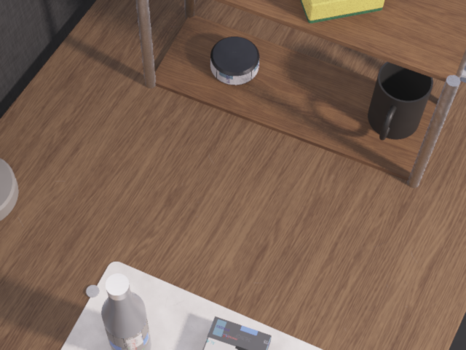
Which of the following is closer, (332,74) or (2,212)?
(2,212)

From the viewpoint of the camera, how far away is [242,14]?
1.68m

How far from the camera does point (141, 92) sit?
1586 millimetres

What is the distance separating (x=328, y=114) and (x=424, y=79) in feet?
0.57

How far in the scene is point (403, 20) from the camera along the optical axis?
1308 mm

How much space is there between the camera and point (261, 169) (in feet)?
4.97

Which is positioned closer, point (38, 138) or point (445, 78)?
point (445, 78)

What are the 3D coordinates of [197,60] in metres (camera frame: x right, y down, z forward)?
(-0.062, -0.201, 1.612)

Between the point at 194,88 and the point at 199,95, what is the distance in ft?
0.05

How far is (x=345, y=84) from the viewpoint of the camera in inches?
62.70

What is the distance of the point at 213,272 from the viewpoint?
142.2 centimetres

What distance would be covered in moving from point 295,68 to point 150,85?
10.09 inches

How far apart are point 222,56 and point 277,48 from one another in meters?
0.11

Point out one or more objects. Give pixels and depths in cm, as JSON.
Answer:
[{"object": "bottle", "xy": [124, 316], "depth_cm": 120.6}, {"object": "coin", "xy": [92, 291], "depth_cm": 139.9}]

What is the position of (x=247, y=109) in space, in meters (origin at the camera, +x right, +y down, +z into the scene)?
(0.026, -0.112, 1.563)

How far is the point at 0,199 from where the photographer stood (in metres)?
1.44

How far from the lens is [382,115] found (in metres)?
1.50
